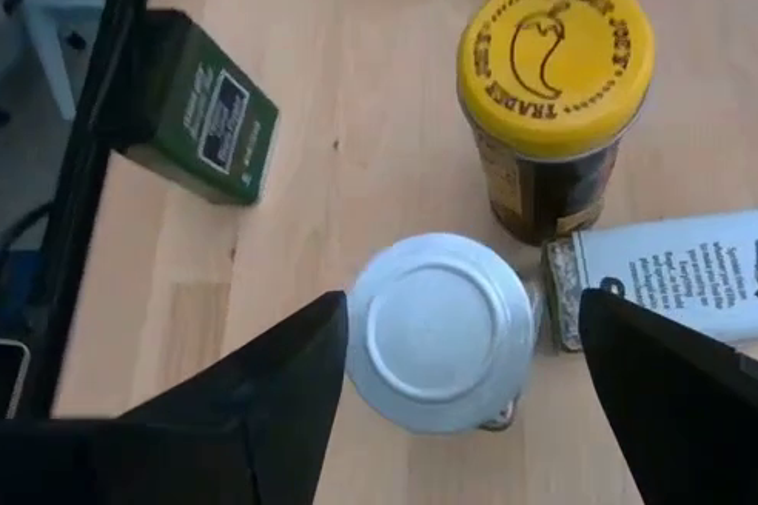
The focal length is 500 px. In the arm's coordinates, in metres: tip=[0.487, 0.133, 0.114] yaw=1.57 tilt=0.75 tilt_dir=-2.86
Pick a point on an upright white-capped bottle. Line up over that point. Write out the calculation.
Upright white-capped bottle: pixel (444, 328)
Where the gripper would land: (470, 312)
Error right in the image ≈ -0.006 m
Error up in the image ≈ -0.003 m
Image right, in the arm's axes = (cos(yaw), sin(yaw)) = (cos(1.57), sin(1.57)) = (0.001, 1.000)
Image up, in the arm's axes = (-sin(yaw), cos(yaw)) = (-1.000, 0.001)
Move = error right × image right + error up × image up = -0.006 × (0.001, 1.000) + (-0.003) × (-1.000, 0.001) = (0.003, -0.006) m
Goal = tip + move = (0.487, 0.133) + (0.003, -0.006) = (0.490, 0.127) m
Length of the move = √(0.003² + (-0.006)²) = 0.007 m
Lined up to begin with (within 0.02 m)? 0.007 < 0.02, so yes
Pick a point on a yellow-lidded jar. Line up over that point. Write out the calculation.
Yellow-lidded jar: pixel (555, 97)
Where the gripper would land: (470, 312)
Error right in the image ≈ 0.023 m
Error up in the image ≈ 0.050 m
Image right, in the arm's axes = (cos(yaw), sin(yaw)) = (cos(1.57), sin(1.57)) = (0.001, 1.000)
Image up, in the arm's axes = (-sin(yaw), cos(yaw)) = (-1.000, 0.001)
Move = error right × image right + error up × image up = 0.023 × (0.001, 1.000) + 0.050 × (-1.000, 0.001) = (-0.050, 0.023) m
Goal = tip + move = (0.487, 0.133) + (-0.050, 0.023) = (0.437, 0.156) m
Length of the move = √((-0.050)² + 0.023²) = 0.055 m
Lined up to begin with (within 0.02 m)? 0.055 ≥ 0.02, so no
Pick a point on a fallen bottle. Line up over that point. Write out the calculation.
Fallen bottle: pixel (718, 276)
Where the gripper would land: (470, 312)
Error right in the image ≈ 0.072 m
Error up in the image ≈ 0.019 m
Image right, in the arm's axes = (cos(yaw), sin(yaw)) = (cos(1.57), sin(1.57)) = (0.001, 1.000)
Image up, in the arm's axes = (-sin(yaw), cos(yaw)) = (-1.000, 0.001)
Move = error right × image right + error up × image up = 0.072 × (0.001, 1.000) + 0.019 × (-1.000, 0.001) = (-0.019, 0.072) m
Goal = tip + move = (0.487, 0.133) + (-0.019, 0.072) = (0.468, 0.205) m
Length of the move = √((-0.019)² + 0.072²) = 0.074 m
Lined up to begin with (within 0.02 m)? 0.074 ≥ 0.02, so no
